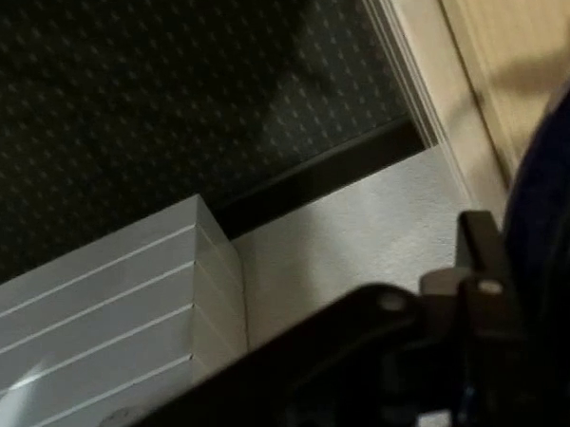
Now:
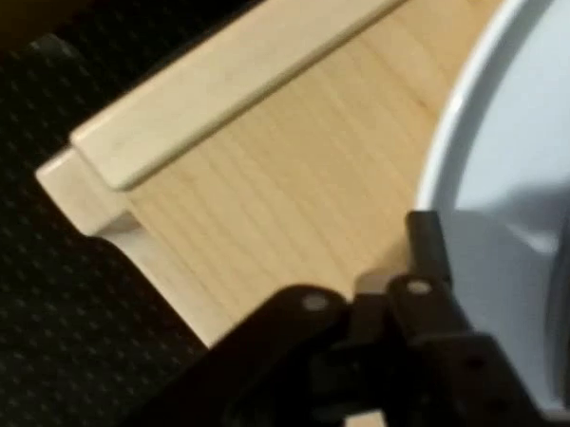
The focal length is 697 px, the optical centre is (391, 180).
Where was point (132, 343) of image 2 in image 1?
[166, 98]
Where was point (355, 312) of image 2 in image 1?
on the gripper
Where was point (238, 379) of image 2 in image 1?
on the gripper
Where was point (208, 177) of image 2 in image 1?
out of view
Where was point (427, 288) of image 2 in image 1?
on the gripper
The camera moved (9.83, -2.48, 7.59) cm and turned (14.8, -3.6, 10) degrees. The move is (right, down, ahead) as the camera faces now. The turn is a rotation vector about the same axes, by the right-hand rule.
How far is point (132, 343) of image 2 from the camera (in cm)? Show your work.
Same point in image 1: (166, 98)
Lens distortion: small
Corrected for the turn = (166, 98) rotated by (-14.8, 3.6, -10) degrees = (216, 315)
Disparity in x = 216 − 132 = 84 px
Pixels from centre = 216 − 391 = -175 px
Depth = (focal length × move right − pixels from centre × move ahead) ÷ disparity = (697 × 9.83 − (-175) × 7.59) ÷ 84 = (6851.51 − (-1328.25)) ÷ 84 = 8179.76 ÷ 84 = 97.4 cm
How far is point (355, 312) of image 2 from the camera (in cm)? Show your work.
Same point in image 1: it moves with the camera, so can't triangulate
Depth by eye ≈ 12.6 cm
